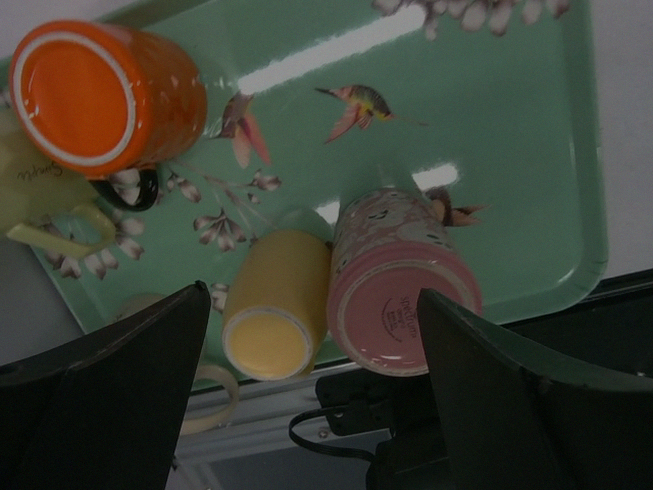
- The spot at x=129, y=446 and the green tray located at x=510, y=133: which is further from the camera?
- the green tray located at x=510, y=133
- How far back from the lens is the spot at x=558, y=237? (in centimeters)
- 31.3 cm
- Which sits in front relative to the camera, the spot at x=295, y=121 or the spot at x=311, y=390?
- the spot at x=295, y=121
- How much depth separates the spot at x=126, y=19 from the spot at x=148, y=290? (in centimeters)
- 8.6 cm
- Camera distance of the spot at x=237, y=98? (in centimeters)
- 29.2 cm
